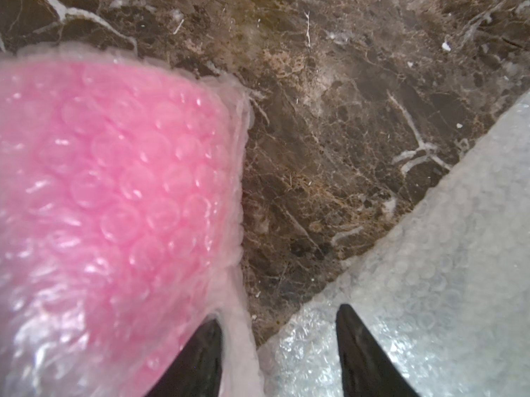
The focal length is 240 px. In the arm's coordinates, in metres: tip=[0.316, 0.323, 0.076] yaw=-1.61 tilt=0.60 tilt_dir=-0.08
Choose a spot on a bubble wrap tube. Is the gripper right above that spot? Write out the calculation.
Bubble wrap tube: pixel (483, 293)
Going straight down, the gripper lands at: (278, 278)
Gap right in the image ~ 0.125 m
Gap up in the image ~ -0.004 m
Image right, in the arm's axes = (cos(yaw), sin(yaw)) = (cos(-1.61), sin(-1.61)) = (-0.039, -0.999)
Image up, in the arm's axes = (-sin(yaw), cos(yaw)) = (0.999, -0.039)
Move = gap right * image right + gap up * image up = 0.125 * (-0.039, -0.999) + (-0.004) * (0.999, -0.039) = (-0.009, -0.125) m
Goal = tip + move = (0.316, 0.323) + (-0.009, -0.125) = (0.307, 0.198) m
Distance to move = sqrt((-0.009)**2 + (-0.125)**2) = 0.125 m
Lined up (within 0.02 m)? 0.125 >= 0.02, so no
